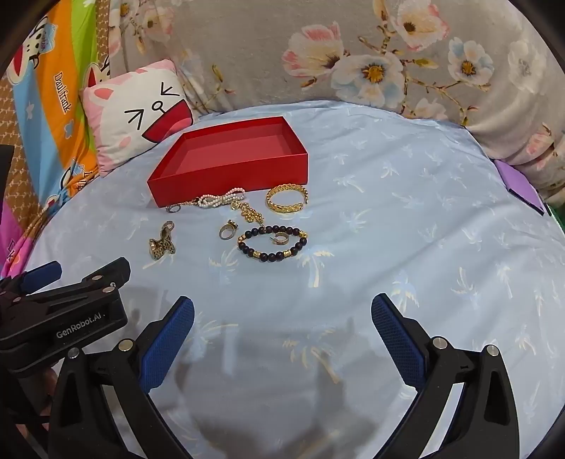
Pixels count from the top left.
depth check: point (224,326) beyond point (162,174)?
(A) No (B) Yes
A
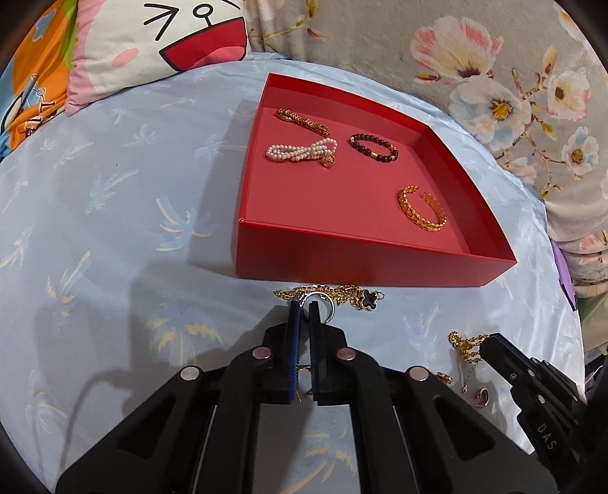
depth check: point (305,238) beyond point (456,116)?
(A) Yes (B) No
B
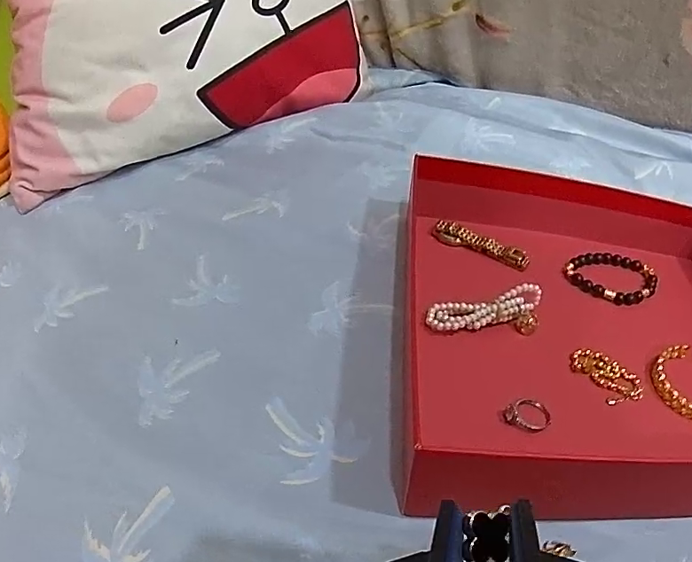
depth check: point (583,375) beyond point (294,119)?
(A) No (B) Yes
A
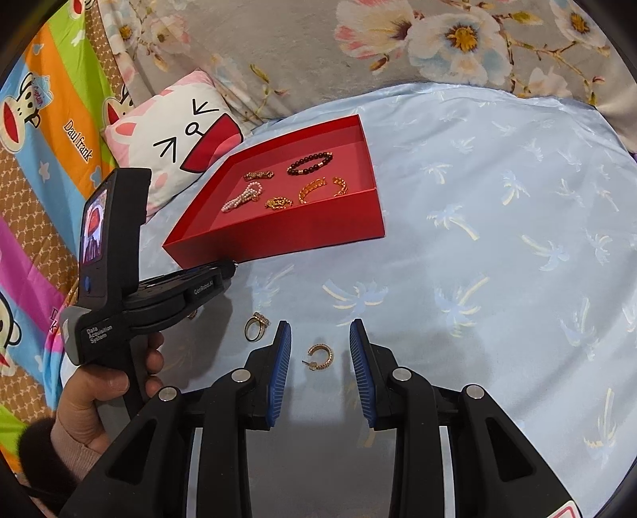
depth check: point (417,264) beyond point (321,421)?
(A) Yes (B) No
A
